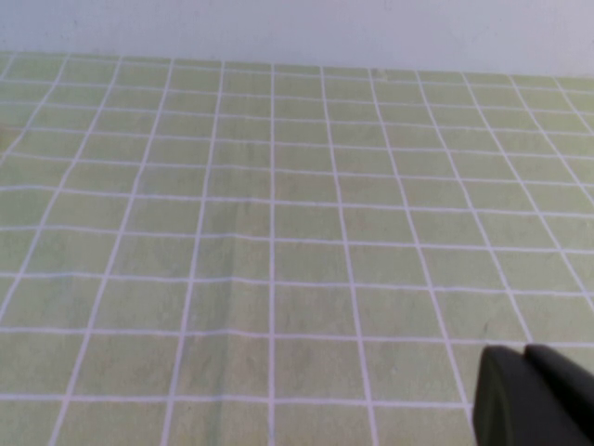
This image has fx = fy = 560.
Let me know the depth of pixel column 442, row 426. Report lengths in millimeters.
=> around 267 mm
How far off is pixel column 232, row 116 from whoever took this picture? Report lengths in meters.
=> around 0.472 m
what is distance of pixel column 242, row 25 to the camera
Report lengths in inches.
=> around 20.8 in
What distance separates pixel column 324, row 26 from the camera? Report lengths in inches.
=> around 21.0 in
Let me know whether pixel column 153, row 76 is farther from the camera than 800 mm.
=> no
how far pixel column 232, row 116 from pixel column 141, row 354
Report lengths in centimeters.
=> around 24.7 cm
